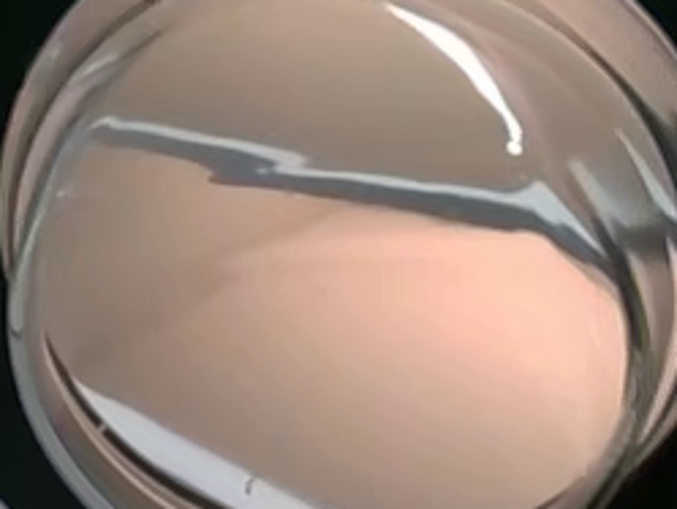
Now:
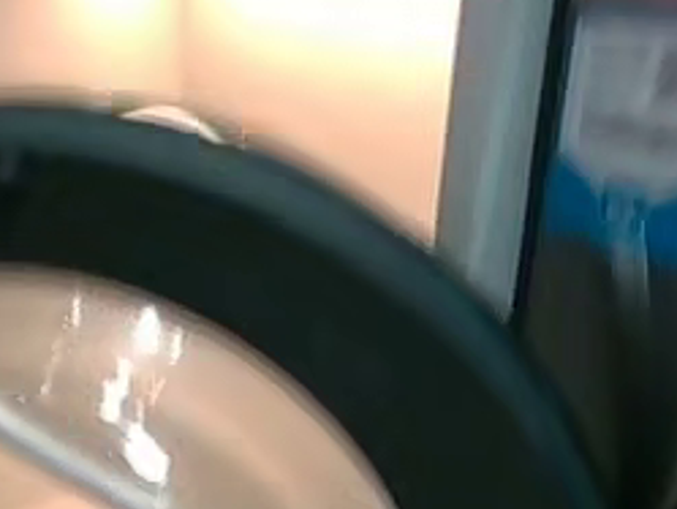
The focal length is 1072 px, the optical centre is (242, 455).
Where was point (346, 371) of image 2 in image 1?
out of view
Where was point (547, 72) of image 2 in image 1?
out of view
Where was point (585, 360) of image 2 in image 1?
out of view
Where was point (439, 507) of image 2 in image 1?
out of view
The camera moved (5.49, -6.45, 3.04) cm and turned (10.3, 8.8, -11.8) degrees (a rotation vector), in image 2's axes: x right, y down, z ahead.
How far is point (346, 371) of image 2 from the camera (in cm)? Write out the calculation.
Match in image 1: out of view, so can't triangulate
Estimated depth ≈ 34.9 cm
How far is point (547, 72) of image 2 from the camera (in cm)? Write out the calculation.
Match in image 1: out of view, so can't triangulate
Estimated depth ≈ 36.9 cm
